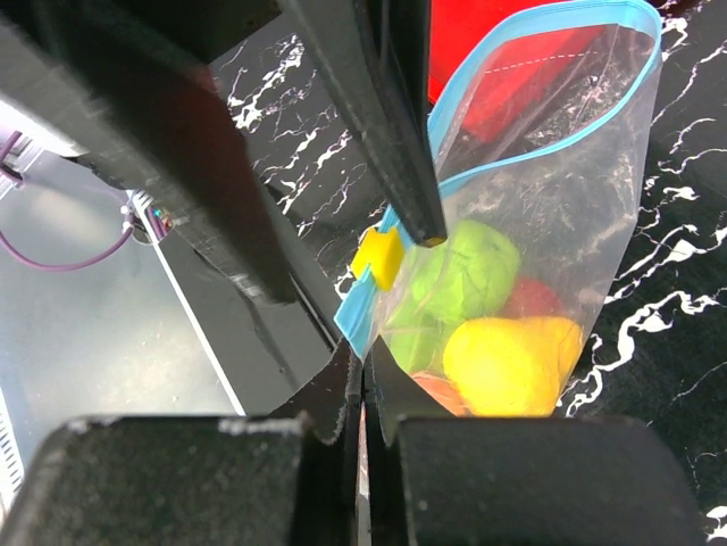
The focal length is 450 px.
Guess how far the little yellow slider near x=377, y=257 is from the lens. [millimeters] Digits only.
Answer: 107
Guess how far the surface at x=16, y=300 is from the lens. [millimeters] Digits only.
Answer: 654
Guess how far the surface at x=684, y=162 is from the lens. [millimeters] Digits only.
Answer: 359
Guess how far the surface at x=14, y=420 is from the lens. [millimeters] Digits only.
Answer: 610
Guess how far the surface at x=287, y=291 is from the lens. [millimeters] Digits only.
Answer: 119
